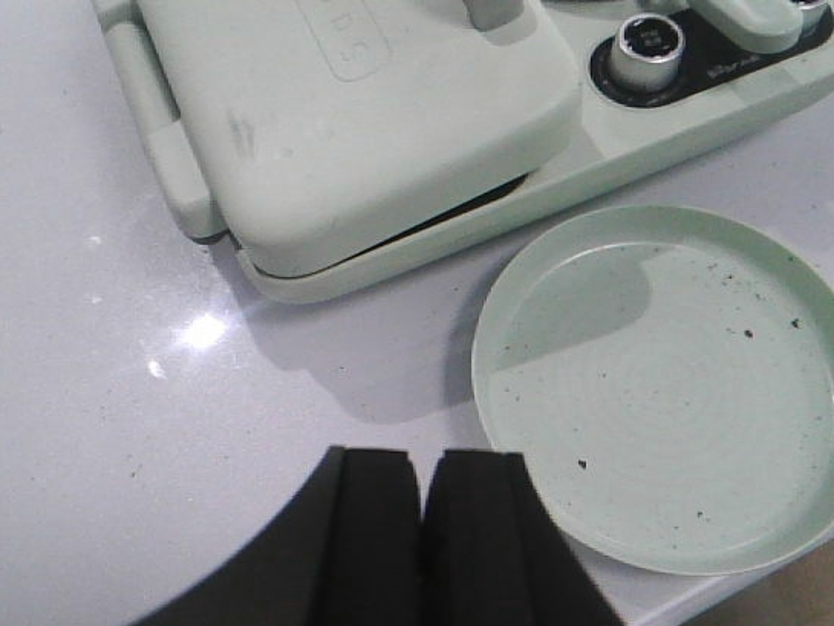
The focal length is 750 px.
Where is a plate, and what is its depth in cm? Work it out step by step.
Pixel: (675, 374)
Endpoints: (675, 208), (675, 571)
Span in the image = 571 - 208 = 363 px
Actual span ≈ 18.1 cm
Distance = focal length * actual span / span in the image = 750 * 18.1 / 363 = 37.4 cm
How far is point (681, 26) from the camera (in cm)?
39.0
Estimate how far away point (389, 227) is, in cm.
32.2
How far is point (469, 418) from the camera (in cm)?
36.6
